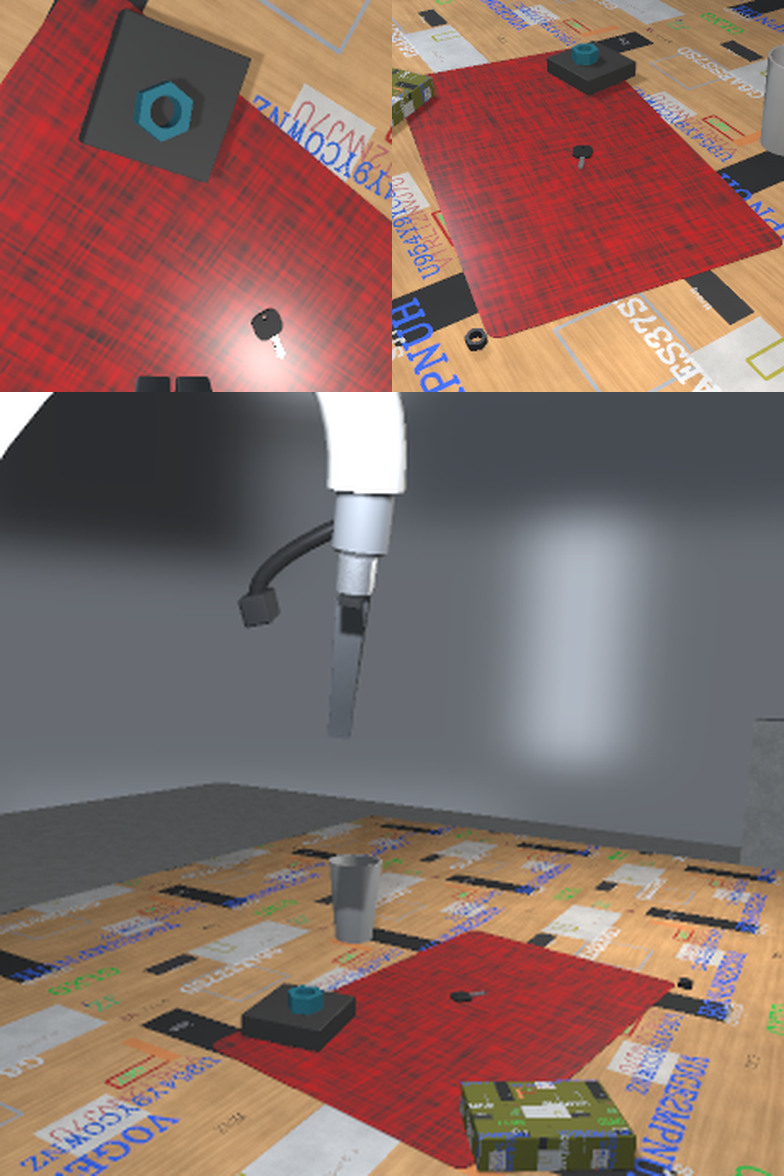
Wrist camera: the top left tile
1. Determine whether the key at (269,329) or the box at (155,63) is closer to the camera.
box
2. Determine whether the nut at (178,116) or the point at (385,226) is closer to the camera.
nut at (178,116)
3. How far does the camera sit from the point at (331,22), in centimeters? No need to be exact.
44
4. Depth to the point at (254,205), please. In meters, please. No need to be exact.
0.45
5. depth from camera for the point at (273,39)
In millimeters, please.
430
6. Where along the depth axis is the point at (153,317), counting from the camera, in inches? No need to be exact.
17
